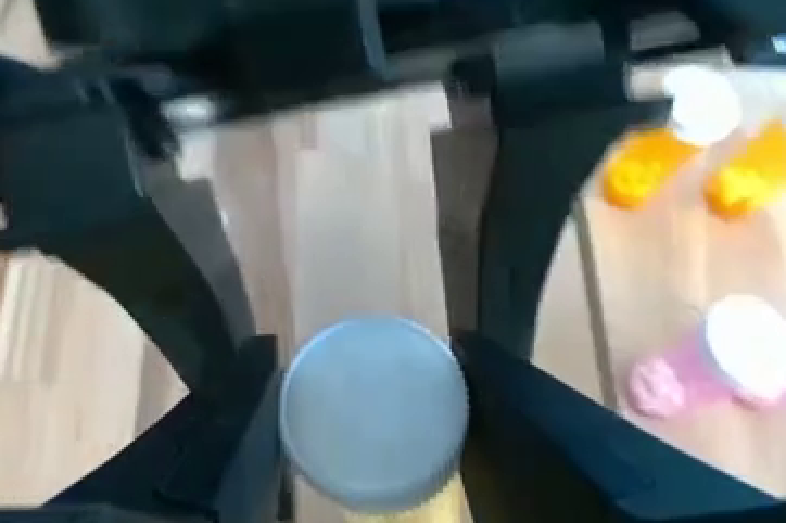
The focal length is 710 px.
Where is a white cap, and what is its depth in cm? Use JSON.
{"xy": [374, 402], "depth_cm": 9.3}
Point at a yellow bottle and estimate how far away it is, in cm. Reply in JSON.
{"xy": [661, 150], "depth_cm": 25.9}
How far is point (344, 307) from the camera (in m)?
0.43
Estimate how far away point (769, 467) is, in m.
0.25
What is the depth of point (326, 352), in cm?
9.7
